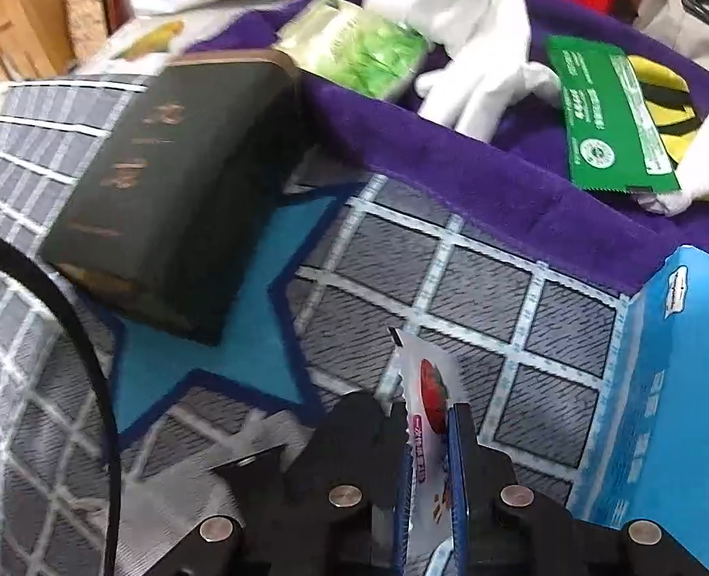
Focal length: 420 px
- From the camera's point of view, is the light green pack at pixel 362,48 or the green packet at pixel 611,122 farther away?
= light green pack
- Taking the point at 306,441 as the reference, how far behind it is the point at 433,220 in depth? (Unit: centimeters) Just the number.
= 3.5
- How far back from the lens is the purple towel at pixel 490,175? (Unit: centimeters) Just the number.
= 15.6
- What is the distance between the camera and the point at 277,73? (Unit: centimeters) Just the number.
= 16.0
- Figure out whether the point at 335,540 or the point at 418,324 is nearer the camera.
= point at 335,540
